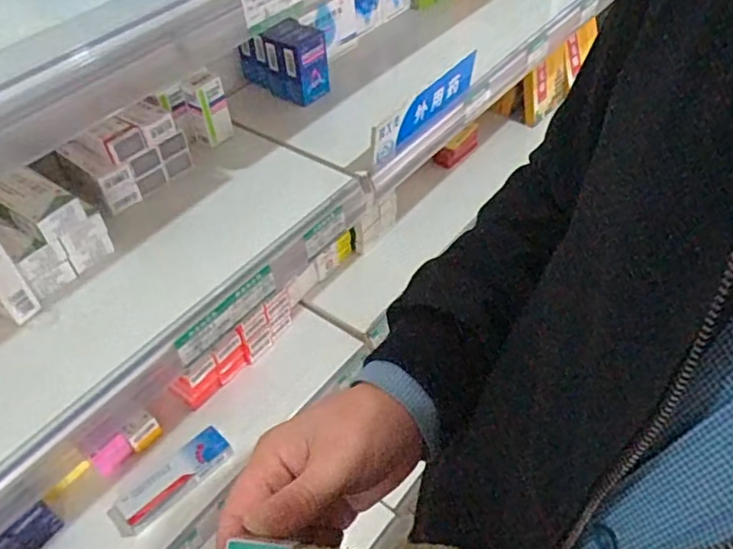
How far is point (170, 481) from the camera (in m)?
0.717
